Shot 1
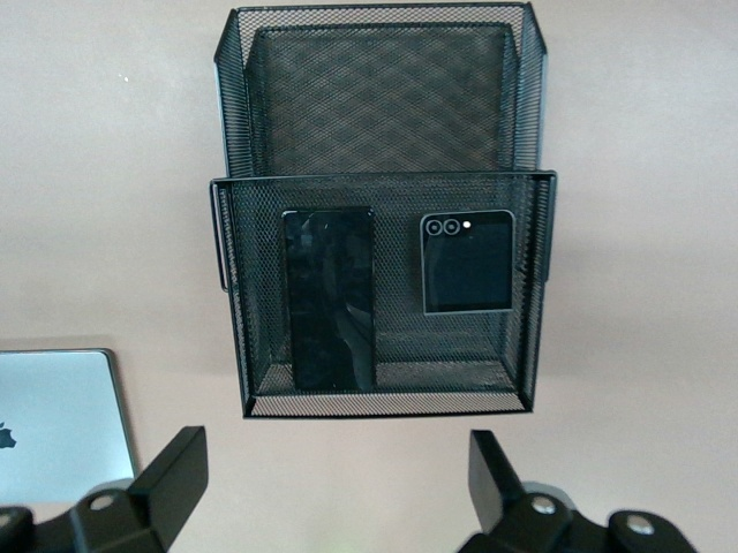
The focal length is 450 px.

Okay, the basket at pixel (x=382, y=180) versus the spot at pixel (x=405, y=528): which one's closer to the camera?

The basket at pixel (x=382, y=180)

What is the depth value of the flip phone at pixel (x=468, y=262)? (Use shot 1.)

34.7 cm

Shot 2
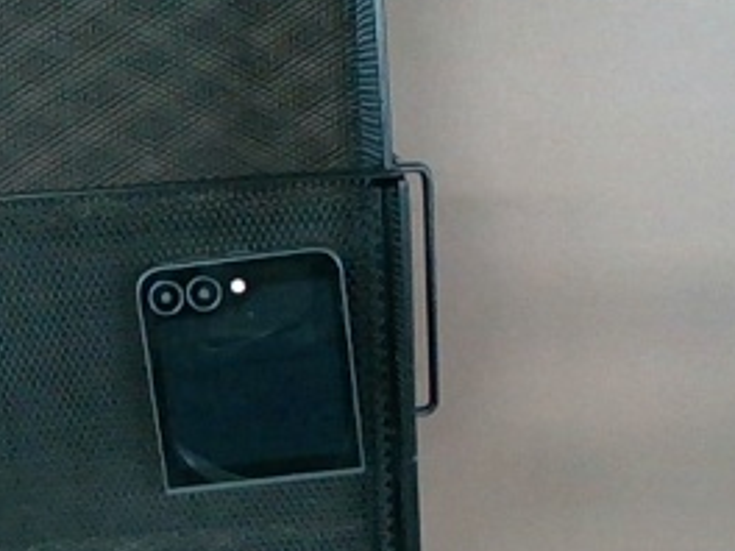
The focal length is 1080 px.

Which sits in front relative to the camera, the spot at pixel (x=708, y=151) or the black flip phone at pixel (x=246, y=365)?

The black flip phone at pixel (x=246, y=365)

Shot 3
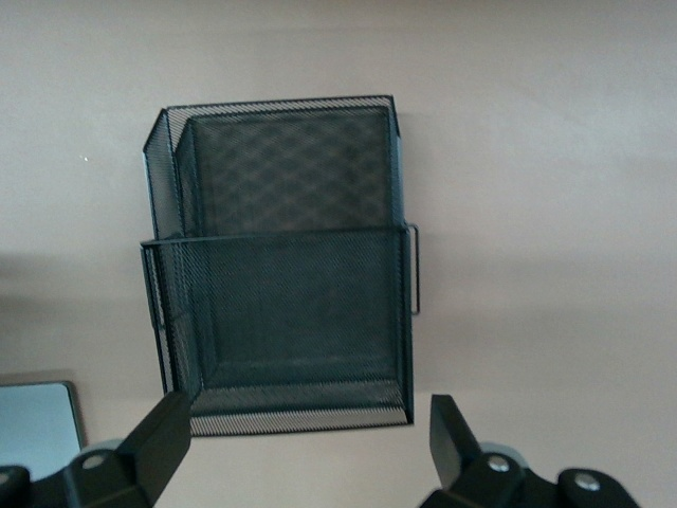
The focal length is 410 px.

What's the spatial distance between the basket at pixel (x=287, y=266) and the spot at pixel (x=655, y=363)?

51.7 cm

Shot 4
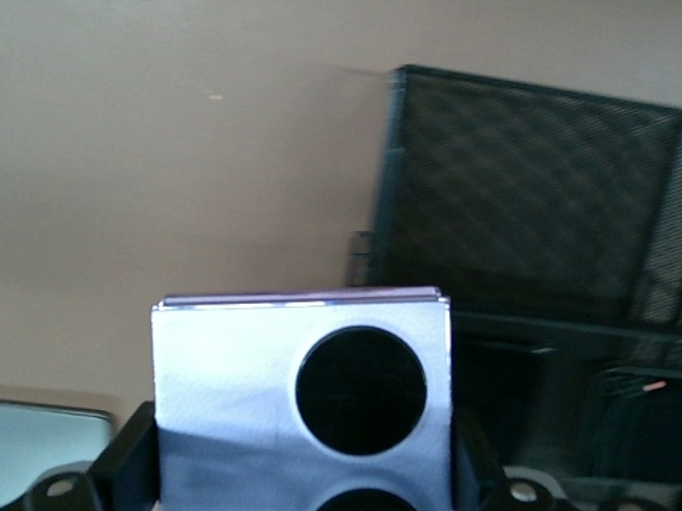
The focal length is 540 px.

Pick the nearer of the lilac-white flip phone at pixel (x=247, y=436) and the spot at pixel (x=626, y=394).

The lilac-white flip phone at pixel (x=247, y=436)

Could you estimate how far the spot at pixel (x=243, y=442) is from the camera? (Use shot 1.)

56.1 cm

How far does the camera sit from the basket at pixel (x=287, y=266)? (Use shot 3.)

52.3 cm

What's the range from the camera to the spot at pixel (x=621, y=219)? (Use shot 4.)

44.9 cm

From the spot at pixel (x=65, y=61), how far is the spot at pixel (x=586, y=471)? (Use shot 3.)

62.1 cm

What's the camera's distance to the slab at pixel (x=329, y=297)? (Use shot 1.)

36.0 cm

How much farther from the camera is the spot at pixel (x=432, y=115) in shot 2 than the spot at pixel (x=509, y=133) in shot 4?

8.0 cm

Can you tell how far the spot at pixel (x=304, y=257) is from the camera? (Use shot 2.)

36.8 cm

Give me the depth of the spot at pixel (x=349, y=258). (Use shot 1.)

35.1 cm

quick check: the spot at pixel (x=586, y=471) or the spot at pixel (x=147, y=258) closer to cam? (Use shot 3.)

The spot at pixel (x=586, y=471)

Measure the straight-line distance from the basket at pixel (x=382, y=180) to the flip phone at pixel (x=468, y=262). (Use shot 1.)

9.2 cm

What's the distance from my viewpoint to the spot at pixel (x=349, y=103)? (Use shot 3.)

49.4 cm

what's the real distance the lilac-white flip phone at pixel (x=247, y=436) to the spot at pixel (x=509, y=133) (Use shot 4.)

35.8 cm

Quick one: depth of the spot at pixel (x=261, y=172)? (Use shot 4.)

43.9 cm

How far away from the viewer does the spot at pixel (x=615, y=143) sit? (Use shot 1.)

45.6 cm

